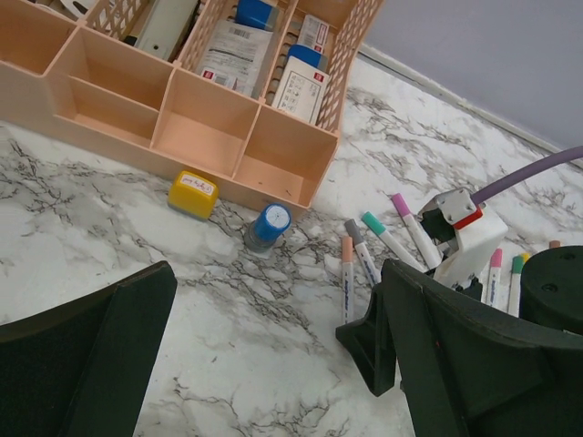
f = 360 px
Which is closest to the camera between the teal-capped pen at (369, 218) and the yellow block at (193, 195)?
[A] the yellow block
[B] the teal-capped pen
[A] the yellow block
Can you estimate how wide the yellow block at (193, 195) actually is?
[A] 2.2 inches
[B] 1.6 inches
[B] 1.6 inches
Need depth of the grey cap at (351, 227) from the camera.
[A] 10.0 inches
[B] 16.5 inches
[B] 16.5 inches
